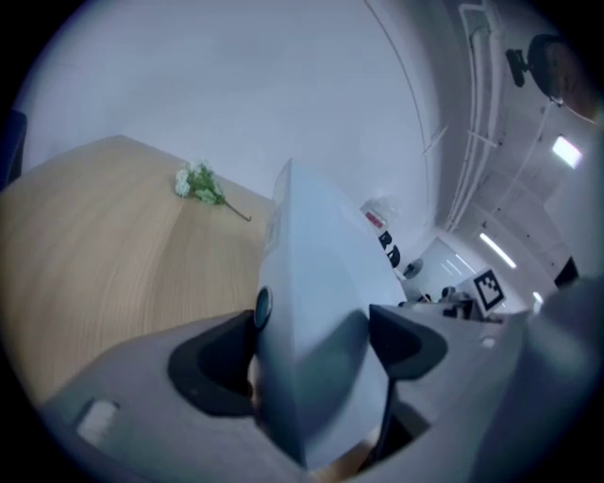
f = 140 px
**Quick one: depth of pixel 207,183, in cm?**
39 cm

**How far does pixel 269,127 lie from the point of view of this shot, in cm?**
62 cm

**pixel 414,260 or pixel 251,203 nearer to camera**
pixel 251,203

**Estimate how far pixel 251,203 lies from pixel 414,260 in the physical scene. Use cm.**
540 cm

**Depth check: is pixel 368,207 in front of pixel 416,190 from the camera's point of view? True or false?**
true

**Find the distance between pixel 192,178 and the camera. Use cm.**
35 cm

